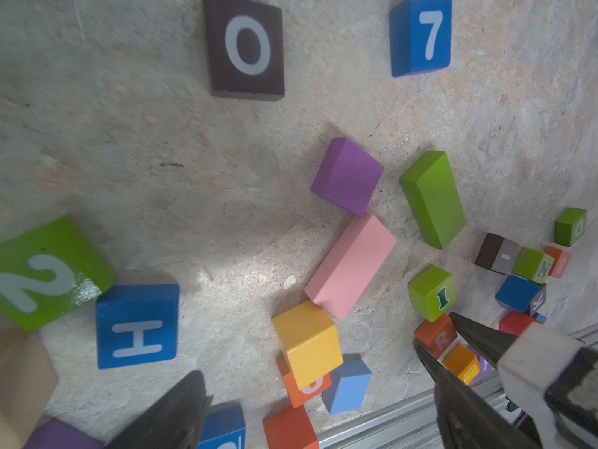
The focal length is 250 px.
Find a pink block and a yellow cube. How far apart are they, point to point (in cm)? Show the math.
Pink block: pixel (351, 264), depth ≈ 14.8 cm
Yellow cube: pixel (306, 329), depth ≈ 13.7 cm
Offset in the image plane ≈ 4.0 cm
Depth offset = 14.8 − 13.7 = 1.1 cm
Total distance = √(offset in the image plane² + depth offset²) = √(4.0² + 1.1²) = 4.1 cm
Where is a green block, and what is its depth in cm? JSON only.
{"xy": [426, 181], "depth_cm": 15.6}
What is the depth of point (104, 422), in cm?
12.5
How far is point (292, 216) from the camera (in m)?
0.139
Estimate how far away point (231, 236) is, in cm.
12.7
